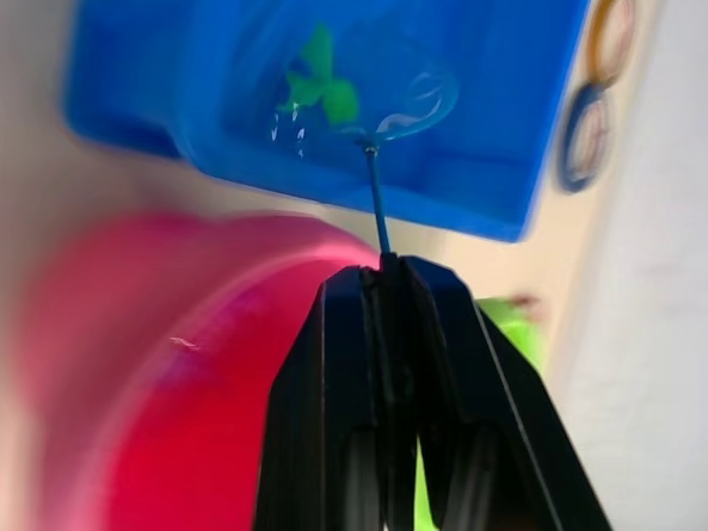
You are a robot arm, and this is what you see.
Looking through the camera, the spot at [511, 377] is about 6 centimeters away.
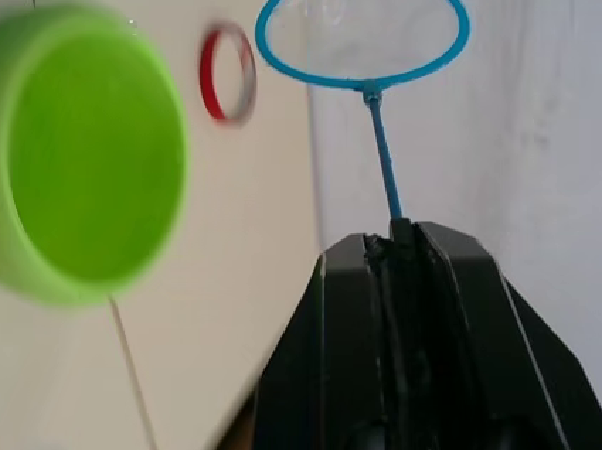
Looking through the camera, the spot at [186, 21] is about 40 centimeters away.
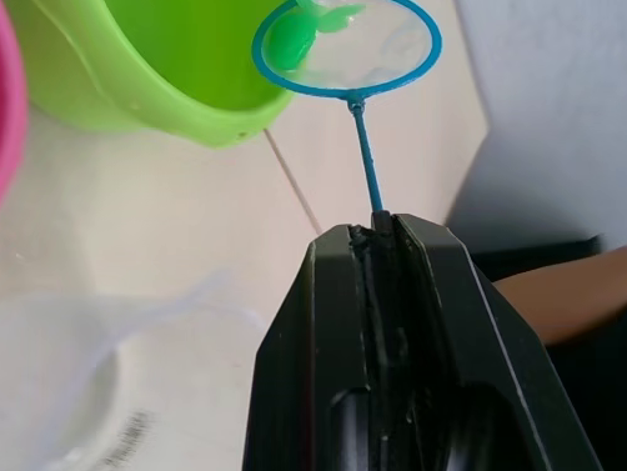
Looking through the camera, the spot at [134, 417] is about 25 centimeters away.
